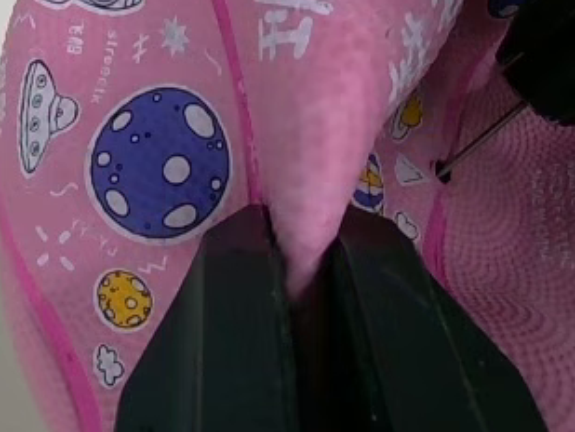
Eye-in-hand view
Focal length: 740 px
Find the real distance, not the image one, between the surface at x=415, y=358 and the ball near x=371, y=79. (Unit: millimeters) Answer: They're about 32 mm apart.
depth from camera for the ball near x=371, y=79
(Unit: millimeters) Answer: The depth is 83 mm.
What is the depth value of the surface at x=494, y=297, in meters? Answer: 0.145 m from the camera.
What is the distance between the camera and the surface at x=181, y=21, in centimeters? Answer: Roughly 11.0 cm.
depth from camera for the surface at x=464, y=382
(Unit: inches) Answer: Estimated at 2.6 in.
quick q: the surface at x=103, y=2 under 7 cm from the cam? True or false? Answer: false
